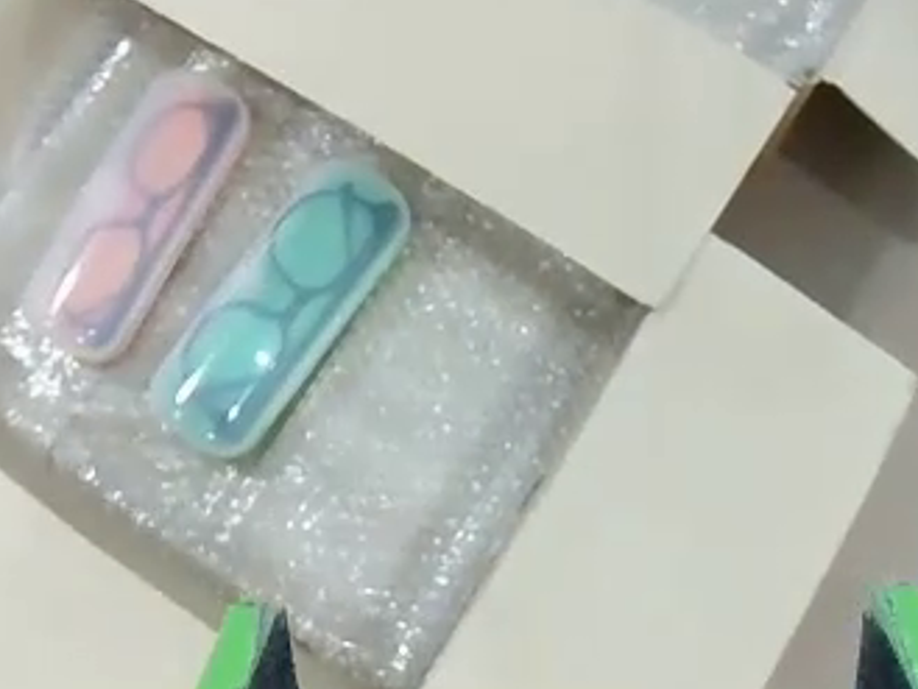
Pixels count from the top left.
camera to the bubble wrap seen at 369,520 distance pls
48.7 centimeters
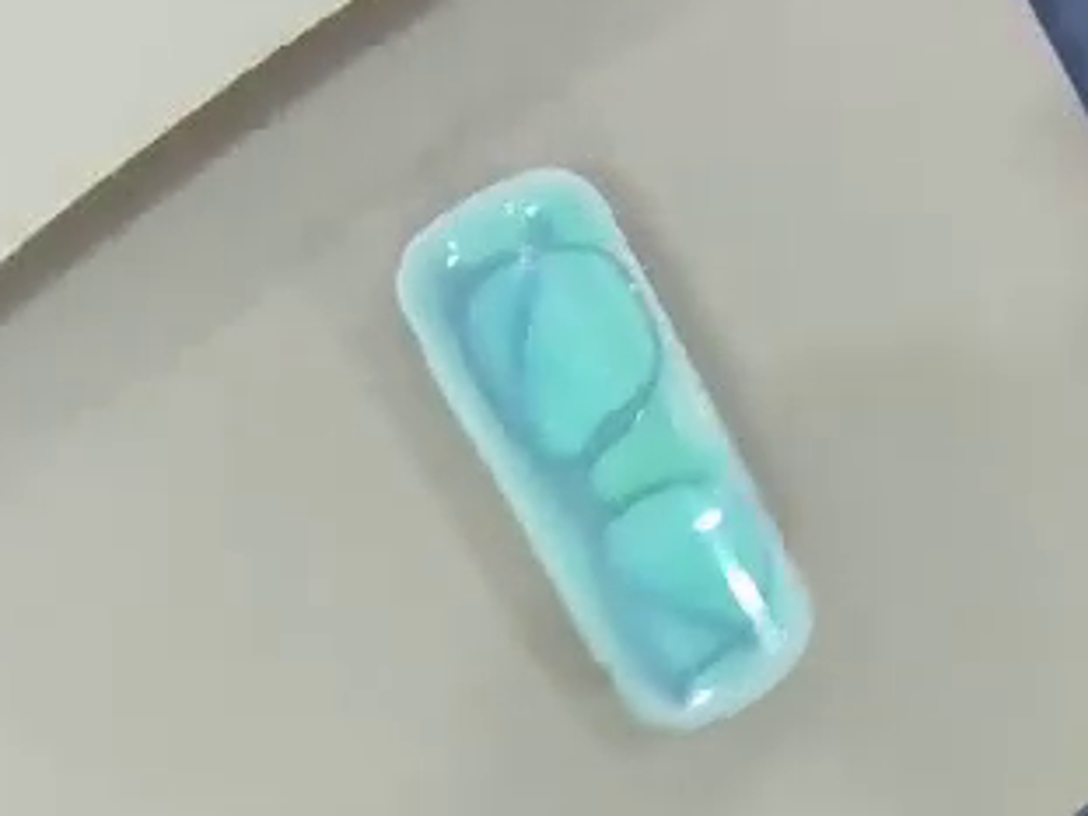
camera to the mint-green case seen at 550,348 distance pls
32.2 centimeters
